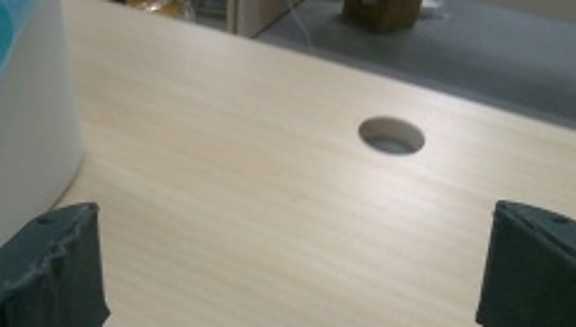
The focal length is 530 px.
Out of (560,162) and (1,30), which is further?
(560,162)

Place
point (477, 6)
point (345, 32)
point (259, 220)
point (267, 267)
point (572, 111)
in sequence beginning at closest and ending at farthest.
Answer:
point (267, 267), point (259, 220), point (572, 111), point (345, 32), point (477, 6)

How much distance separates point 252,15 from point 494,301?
5.991ft

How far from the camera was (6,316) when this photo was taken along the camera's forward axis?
0.194 feet

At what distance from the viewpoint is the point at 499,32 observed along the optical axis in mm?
2063

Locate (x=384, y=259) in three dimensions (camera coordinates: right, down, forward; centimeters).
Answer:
(5.5, 5.6, 30.9)

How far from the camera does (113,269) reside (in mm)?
283

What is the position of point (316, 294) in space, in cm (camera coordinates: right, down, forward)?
(1.5, 7.1, 28.5)

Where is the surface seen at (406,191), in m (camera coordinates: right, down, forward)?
(0.078, 0.019, 0.359)

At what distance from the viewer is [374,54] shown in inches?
72.72

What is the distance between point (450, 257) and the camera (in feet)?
1.037

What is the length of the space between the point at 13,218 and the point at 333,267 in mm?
179

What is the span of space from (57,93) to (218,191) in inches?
4.48

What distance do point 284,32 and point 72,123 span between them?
165.6 centimetres

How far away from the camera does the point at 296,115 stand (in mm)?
418

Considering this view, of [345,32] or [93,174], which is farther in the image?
[345,32]

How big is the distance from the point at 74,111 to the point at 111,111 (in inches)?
2.82

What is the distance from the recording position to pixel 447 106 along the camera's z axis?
44.9cm

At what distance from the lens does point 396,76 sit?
1.742 meters

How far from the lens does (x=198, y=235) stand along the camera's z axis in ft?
1.012

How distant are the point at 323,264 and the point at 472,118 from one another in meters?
0.207

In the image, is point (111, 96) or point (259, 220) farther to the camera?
point (111, 96)

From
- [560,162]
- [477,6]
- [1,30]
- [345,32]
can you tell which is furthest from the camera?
[477,6]
